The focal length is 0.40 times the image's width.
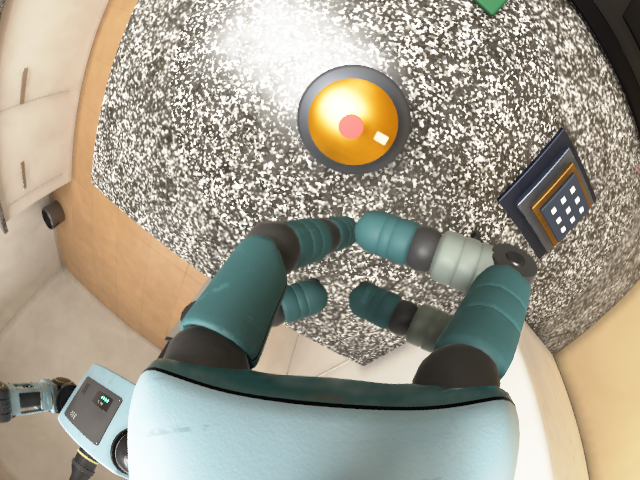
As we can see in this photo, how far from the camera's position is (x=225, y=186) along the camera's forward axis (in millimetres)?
415

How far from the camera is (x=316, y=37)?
271 millimetres

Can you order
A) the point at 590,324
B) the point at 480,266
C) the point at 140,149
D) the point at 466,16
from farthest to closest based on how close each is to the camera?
the point at 590,324
the point at 140,149
the point at 466,16
the point at 480,266

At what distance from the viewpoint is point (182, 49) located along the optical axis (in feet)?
0.958

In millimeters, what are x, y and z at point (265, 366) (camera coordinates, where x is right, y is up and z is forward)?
(-311, -723, 1325)

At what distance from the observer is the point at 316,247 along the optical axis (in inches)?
3.55

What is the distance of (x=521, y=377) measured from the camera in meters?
0.262

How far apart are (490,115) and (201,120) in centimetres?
44.4

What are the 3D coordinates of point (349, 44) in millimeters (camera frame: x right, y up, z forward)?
(39, 259, 271)

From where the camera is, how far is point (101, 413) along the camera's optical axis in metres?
0.330

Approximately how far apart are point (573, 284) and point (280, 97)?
72.8cm

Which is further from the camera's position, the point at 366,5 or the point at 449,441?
the point at 366,5

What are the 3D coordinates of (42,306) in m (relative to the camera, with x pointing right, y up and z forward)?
(-3.844, -0.921, 1.962)

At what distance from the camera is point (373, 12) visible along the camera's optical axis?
0.240m

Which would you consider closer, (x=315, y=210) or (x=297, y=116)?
(x=297, y=116)

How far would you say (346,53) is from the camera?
0.914ft

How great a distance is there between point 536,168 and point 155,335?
372.2cm

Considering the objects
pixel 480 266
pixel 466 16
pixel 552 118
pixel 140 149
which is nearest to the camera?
pixel 480 266

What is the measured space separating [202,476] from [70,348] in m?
4.039

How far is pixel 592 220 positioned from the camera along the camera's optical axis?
0.309 meters

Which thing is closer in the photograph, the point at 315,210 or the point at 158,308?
the point at 315,210

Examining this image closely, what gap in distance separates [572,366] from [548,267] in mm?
436

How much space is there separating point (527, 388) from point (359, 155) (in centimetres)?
41.1
